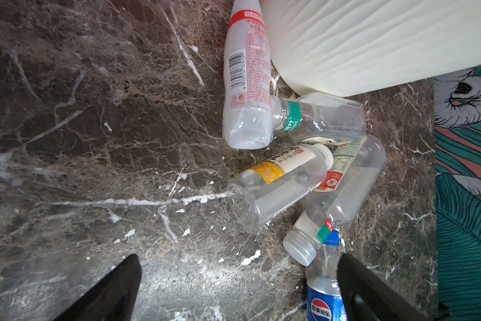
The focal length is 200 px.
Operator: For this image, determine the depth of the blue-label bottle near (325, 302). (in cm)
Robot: About 25.5cm
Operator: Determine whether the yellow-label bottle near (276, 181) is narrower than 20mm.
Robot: No
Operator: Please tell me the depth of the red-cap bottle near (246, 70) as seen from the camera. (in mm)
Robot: About 206mm
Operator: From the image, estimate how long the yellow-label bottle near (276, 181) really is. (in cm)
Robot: About 14.9cm
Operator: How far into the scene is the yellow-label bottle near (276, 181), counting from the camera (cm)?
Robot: About 21.2cm
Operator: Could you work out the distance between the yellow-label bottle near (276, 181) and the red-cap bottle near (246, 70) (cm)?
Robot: About 11.3cm
